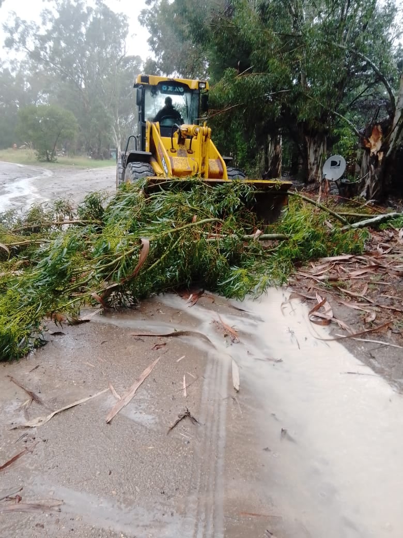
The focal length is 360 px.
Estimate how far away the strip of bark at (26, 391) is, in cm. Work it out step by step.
Edges: (8, 374), (42, 405)
Real size ≈ 33.4 cm
Size in the image = √((42 − 8)² + (405 − 374)²) = 46 px
Depth = focal length × real size ÷ size in the image = 360 × 33.4 ÷ 46 = 261.4 cm
